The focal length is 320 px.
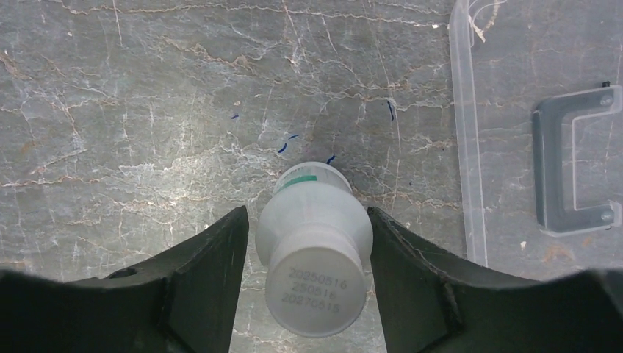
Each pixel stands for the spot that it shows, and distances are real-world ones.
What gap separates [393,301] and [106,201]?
0.17 metres

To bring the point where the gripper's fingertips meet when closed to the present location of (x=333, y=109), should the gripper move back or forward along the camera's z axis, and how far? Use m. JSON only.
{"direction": "forward", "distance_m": 0.026}

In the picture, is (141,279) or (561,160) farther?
(561,160)

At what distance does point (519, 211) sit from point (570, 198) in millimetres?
30

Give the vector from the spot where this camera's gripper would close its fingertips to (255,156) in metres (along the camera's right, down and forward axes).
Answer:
(-0.029, -0.029, 0.030)

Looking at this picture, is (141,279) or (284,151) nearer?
(141,279)

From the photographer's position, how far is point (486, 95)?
0.17 meters

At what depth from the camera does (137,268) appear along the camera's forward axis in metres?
0.08

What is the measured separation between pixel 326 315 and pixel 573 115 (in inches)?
7.18

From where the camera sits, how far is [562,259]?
19.3 centimetres

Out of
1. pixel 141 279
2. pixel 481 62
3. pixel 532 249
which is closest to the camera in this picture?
pixel 141 279

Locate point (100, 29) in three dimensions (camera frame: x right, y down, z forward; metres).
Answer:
(-0.111, -0.078, 0.167)

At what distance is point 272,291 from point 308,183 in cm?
4.5

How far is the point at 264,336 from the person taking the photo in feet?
0.66

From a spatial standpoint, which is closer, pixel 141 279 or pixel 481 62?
pixel 141 279

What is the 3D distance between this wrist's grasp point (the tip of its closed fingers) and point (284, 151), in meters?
0.05

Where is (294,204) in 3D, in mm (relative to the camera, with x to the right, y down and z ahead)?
(-6, 9, 112)

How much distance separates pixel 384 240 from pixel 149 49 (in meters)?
0.15

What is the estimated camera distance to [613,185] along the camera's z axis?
0.18m

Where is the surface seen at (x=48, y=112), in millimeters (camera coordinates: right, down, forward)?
(-145, -36, 175)

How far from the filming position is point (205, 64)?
17.1 cm

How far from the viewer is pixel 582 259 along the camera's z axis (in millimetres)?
193

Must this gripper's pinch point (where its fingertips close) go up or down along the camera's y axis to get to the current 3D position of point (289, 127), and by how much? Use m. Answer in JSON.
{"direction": "up", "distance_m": 0.045}

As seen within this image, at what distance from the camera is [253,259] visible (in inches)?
7.54

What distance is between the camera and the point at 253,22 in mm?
167

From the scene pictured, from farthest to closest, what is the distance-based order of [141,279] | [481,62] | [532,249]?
[532,249]
[481,62]
[141,279]

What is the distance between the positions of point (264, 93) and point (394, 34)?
7.6 cm
